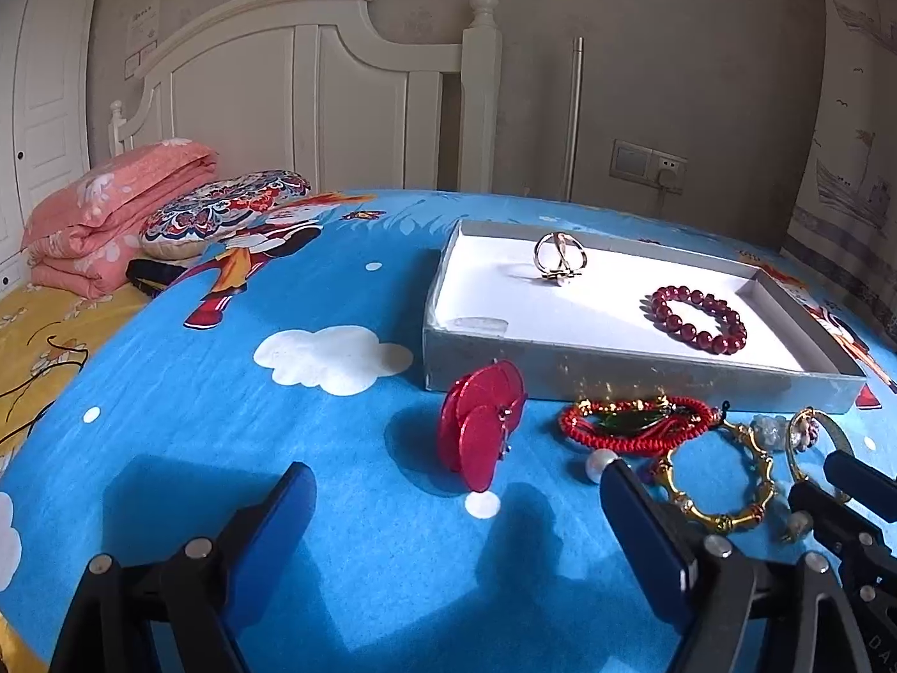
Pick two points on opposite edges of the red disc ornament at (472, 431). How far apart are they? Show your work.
Physical size ≈ 4.3 cm
Edge pixels: (456, 471), (503, 360)
Size in the image = sqrt((503 - 456)^2 + (471 - 360)^2) = 121 px
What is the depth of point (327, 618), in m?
0.097
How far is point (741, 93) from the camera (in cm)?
54.9
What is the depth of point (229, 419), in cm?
16.0
